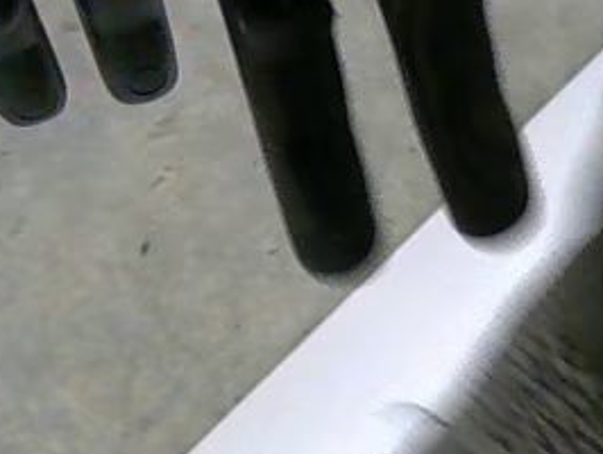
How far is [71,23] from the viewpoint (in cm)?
50.4

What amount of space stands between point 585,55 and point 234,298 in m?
0.286

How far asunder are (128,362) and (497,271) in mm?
218

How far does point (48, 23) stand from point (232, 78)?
99 mm

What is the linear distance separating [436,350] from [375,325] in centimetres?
8.8

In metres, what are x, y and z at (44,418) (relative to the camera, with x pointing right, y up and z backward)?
(-0.137, -0.104, -0.487)

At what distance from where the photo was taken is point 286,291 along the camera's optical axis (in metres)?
0.528

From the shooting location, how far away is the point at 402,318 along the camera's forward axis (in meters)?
0.431

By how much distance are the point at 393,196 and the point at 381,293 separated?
8.1 cm

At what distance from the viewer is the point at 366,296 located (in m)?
0.511

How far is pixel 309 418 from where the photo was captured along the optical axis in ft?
1.313

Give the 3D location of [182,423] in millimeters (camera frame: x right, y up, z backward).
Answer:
(-67, -112, -506)

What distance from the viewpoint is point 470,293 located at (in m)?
0.398

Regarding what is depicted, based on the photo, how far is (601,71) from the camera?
56.3cm

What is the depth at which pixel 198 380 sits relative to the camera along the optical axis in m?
0.510

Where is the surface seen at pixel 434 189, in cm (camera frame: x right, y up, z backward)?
(8.3, 2.3, -55.7)

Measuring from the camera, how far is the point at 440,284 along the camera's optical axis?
43.4 cm
